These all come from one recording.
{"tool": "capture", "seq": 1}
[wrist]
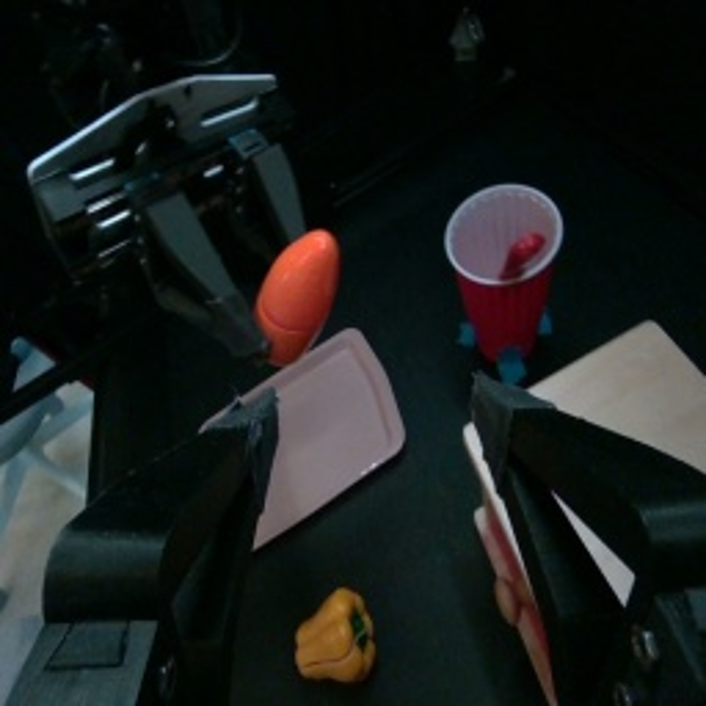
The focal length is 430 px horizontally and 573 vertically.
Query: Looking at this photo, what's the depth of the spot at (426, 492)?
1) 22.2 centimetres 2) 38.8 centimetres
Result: 2) 38.8 centimetres
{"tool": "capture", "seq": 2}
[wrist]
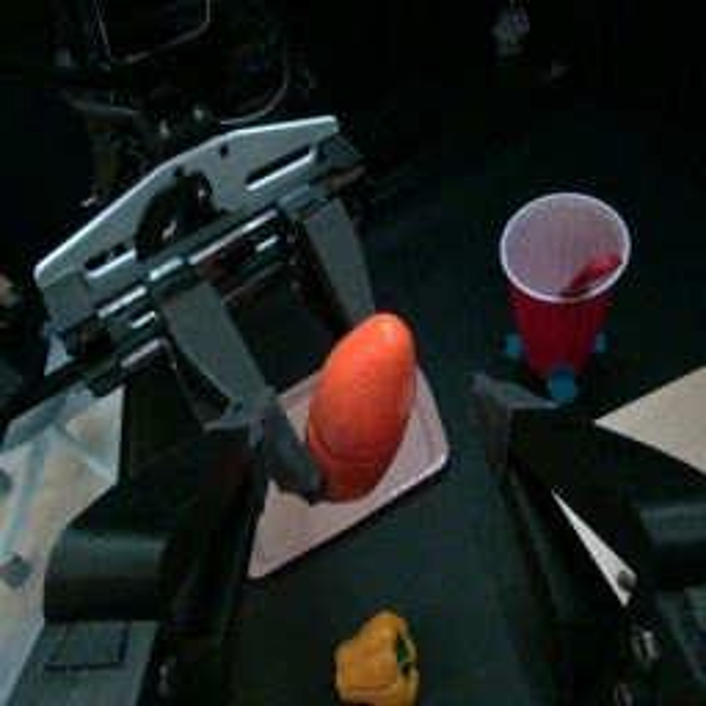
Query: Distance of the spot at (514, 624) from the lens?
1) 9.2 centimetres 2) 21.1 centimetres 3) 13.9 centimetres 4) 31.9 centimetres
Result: 4) 31.9 centimetres
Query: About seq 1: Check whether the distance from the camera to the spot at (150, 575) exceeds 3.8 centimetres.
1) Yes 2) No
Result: 1) Yes
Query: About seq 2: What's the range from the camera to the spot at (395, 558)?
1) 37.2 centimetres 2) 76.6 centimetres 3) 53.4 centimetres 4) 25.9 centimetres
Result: 1) 37.2 centimetres
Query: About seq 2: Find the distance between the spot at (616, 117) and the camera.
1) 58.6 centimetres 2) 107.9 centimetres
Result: 1) 58.6 centimetres
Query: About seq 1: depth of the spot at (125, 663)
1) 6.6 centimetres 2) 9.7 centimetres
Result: 1) 6.6 centimetres
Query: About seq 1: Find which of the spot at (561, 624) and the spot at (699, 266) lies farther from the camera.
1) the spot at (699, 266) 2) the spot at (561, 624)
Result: 1) the spot at (699, 266)
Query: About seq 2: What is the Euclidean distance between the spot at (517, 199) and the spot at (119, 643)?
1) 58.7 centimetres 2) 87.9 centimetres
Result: 1) 58.7 centimetres
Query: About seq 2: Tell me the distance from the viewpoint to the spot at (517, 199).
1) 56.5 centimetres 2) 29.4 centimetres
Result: 1) 56.5 centimetres
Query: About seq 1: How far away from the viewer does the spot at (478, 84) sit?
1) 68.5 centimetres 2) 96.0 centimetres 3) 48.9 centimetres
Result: 1) 68.5 centimetres
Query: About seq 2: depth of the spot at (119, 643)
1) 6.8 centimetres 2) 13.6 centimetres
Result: 1) 6.8 centimetres
